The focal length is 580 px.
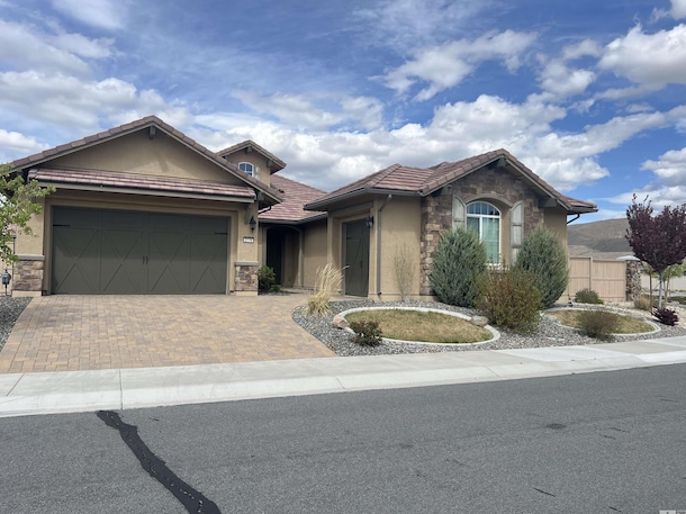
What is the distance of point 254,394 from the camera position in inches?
315

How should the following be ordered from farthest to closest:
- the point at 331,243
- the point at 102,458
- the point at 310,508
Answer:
the point at 331,243, the point at 102,458, the point at 310,508

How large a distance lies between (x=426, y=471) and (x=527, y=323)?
382 inches

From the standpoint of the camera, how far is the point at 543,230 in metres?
17.4

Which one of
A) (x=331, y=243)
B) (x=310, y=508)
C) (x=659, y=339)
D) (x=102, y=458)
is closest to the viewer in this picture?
(x=310, y=508)

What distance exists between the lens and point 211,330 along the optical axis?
39.4ft

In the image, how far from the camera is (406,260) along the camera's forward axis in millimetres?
17697

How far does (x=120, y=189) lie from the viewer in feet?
52.2

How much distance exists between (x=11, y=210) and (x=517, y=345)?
10700 mm

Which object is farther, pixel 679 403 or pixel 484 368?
pixel 484 368

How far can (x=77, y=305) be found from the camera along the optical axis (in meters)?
13.9

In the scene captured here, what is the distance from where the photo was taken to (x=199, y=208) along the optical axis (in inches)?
701

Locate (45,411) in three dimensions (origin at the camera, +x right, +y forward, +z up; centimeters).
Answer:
(-352, 691, -182)

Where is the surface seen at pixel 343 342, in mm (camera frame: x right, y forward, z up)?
(12, 11715, -1718)

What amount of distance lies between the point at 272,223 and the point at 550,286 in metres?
11.4

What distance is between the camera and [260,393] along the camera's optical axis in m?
8.08

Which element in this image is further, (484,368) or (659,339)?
(659,339)

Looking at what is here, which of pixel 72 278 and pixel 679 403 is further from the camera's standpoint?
pixel 72 278

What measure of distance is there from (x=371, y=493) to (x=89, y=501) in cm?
209

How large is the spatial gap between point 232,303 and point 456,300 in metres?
6.37

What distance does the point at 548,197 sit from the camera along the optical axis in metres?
19.4

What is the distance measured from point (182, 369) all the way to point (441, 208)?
10745 millimetres

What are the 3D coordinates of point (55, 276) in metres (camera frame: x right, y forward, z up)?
(-7.98, 16.19, -0.53)
